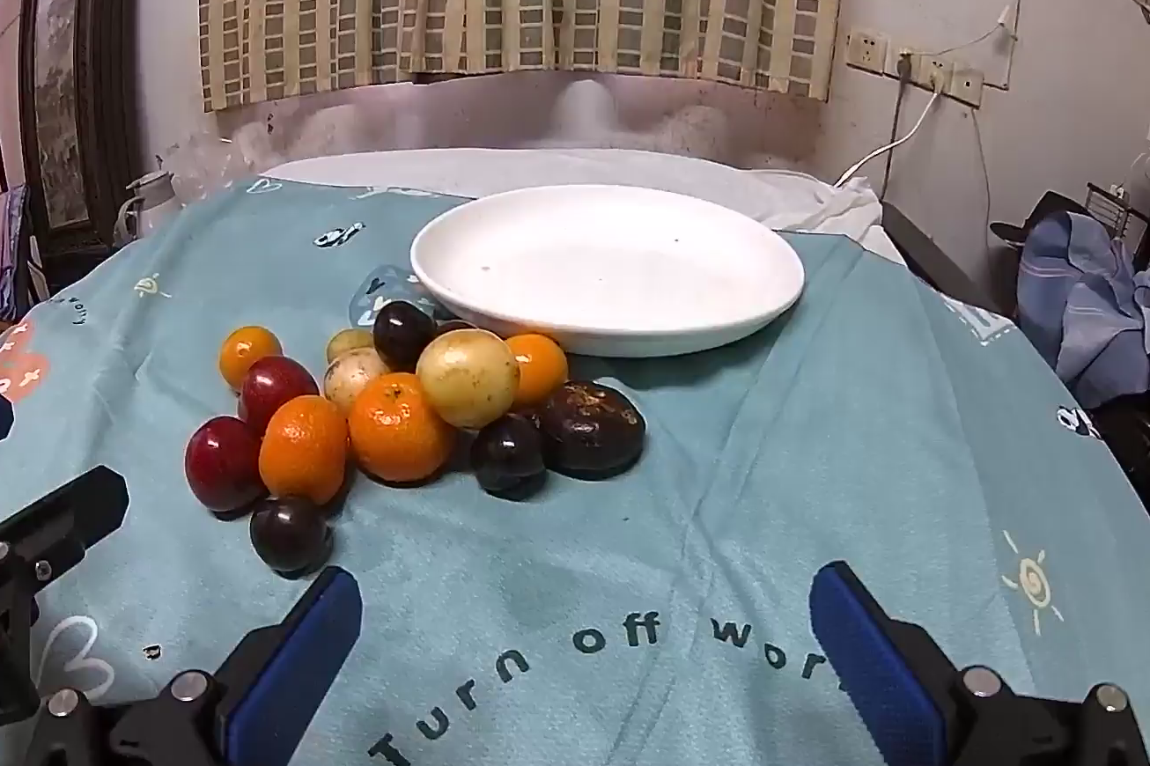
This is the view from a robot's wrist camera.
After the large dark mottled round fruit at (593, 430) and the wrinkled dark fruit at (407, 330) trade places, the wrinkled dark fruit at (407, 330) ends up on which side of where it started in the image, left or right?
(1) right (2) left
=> (1)
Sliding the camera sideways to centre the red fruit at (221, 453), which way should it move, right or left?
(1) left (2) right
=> (1)
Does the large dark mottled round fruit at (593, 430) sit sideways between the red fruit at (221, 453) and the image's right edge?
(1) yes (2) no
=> (1)
